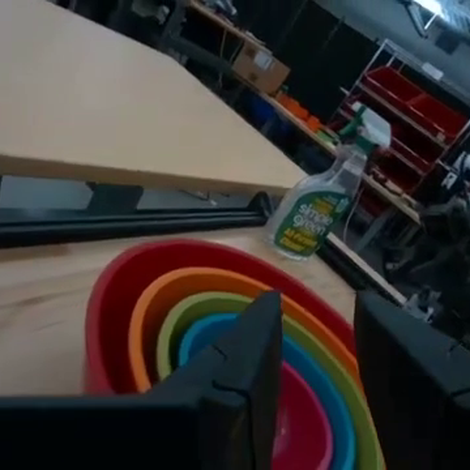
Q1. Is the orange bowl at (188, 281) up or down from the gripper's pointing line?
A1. down

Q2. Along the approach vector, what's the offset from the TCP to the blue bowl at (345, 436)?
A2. 157 millimeters

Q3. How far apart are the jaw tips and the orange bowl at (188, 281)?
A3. 238 millimeters

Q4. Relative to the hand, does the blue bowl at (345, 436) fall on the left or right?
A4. right

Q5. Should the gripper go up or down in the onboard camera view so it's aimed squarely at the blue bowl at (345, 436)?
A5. down

